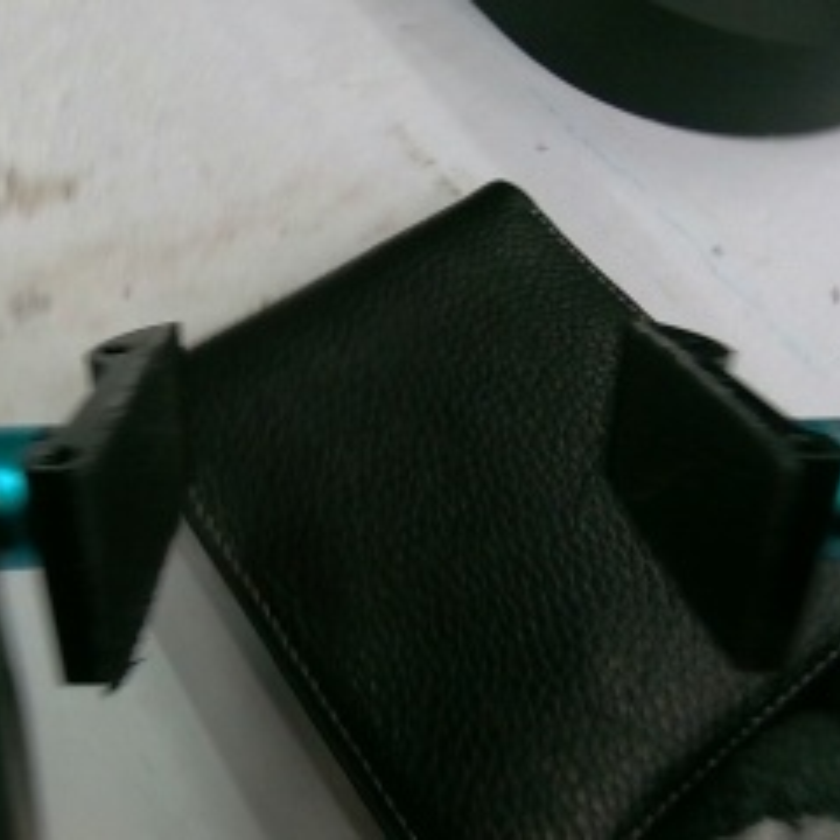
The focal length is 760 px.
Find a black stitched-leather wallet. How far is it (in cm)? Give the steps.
Pixel: (467, 596)
Opposite edges: (343, 267), (691, 789)
Span in pixels = √((691 - 343)² + (789 - 267)²) = 627 px
Actual span ≈ 11.1 cm
Distance from the camera = focal length × actual span / span in pixels = 760 × 11.1 / 627 = 13.5 cm
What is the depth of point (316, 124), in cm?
19.0
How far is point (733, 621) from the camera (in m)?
0.085
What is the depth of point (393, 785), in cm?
11.8
